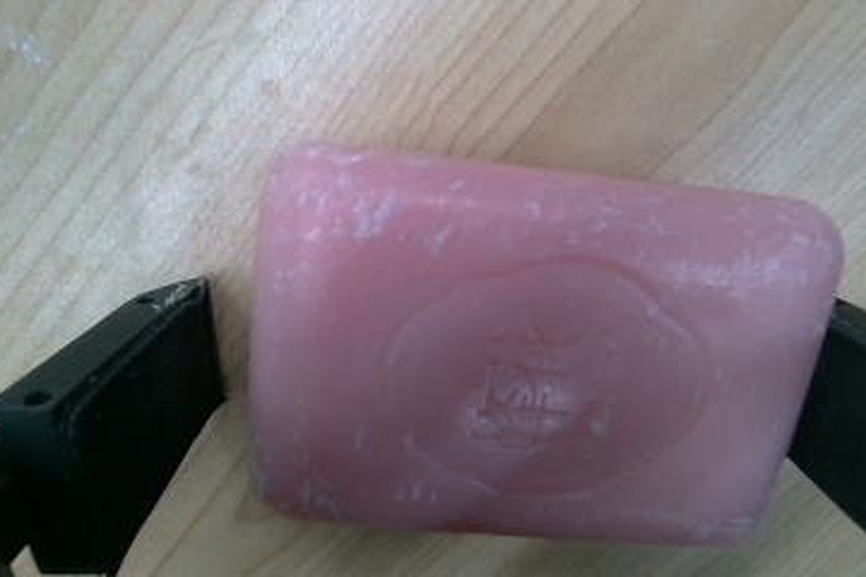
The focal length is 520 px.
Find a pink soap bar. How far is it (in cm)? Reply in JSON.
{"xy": [537, 330], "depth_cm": 5.9}
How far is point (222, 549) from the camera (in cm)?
10.5
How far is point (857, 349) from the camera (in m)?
0.06
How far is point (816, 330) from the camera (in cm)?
6.2
